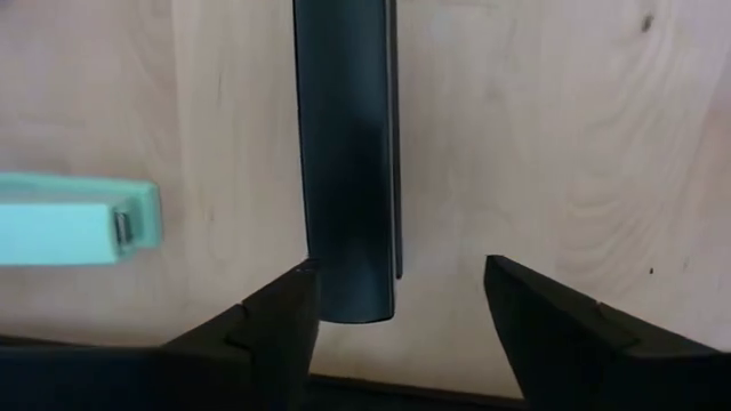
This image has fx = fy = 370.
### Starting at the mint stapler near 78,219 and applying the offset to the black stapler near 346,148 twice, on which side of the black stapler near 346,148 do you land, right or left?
right

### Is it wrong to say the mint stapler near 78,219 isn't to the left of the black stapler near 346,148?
yes

